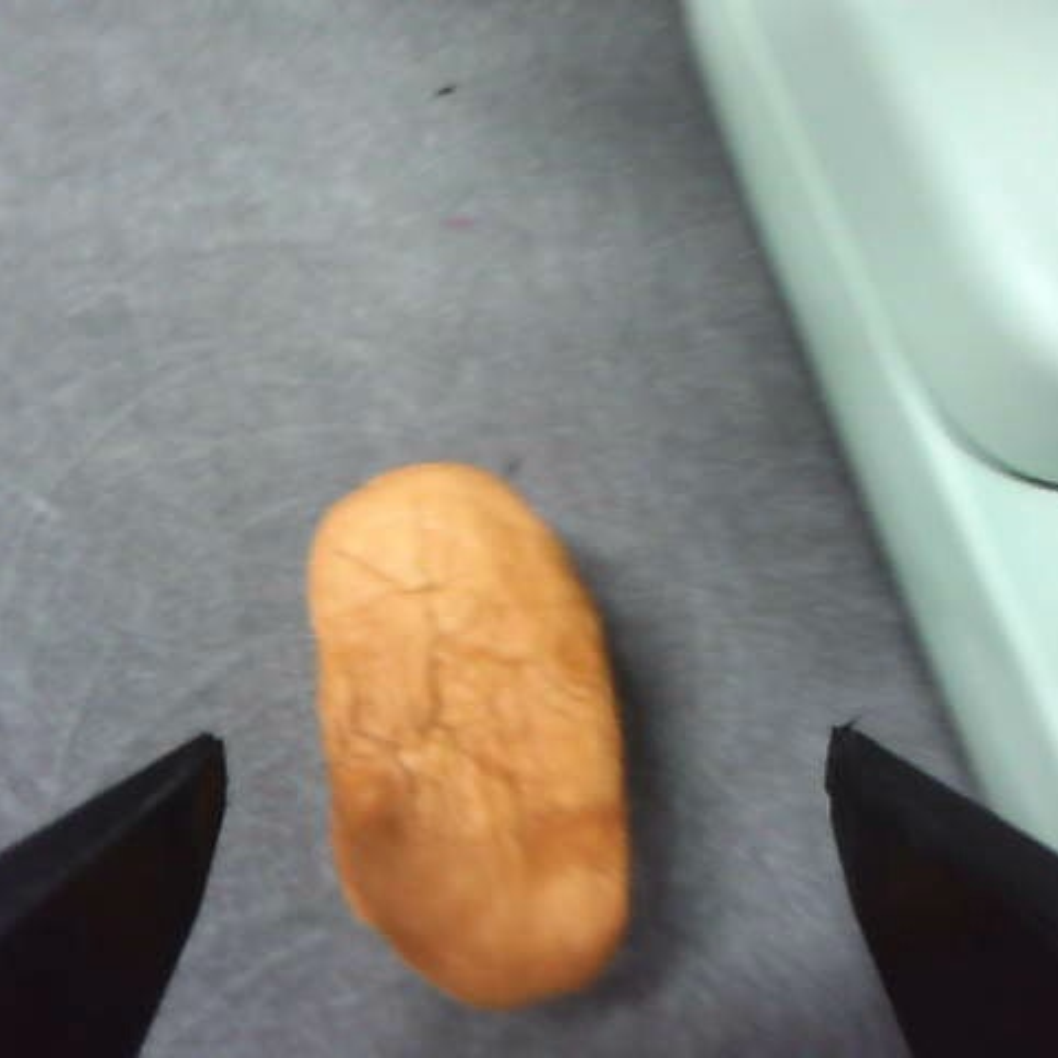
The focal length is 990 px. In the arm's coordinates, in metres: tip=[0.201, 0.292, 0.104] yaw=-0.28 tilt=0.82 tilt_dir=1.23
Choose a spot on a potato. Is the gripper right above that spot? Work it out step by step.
Potato: at (472, 728)
Spot straight below the gripper: (517, 812)
Gap right in the image ~ -0.008 m
Gap up in the image ~ 0.013 m
Image right, in the arm's axes = (cos(yaw), sin(yaw)) = (cos(-0.28), sin(-0.28)) = (0.961, -0.276)
Image up, in the arm's axes = (-sin(yaw), cos(yaw)) = (0.276, 0.961)
Move = gap right * image right + gap up * image up = -0.008 * (0.961, -0.276) + 0.013 * (0.276, 0.961) = (-0.004, 0.015) m
New position = tip + move = (0.201, 0.292) + (-0.004, 0.015) = (0.197, 0.307) m
Distance to move = sqrt((-0.004)**2 + 0.015**2) = 0.016 m
Lined up (within 0.02 m)? 0.016 < 0.02, so yes
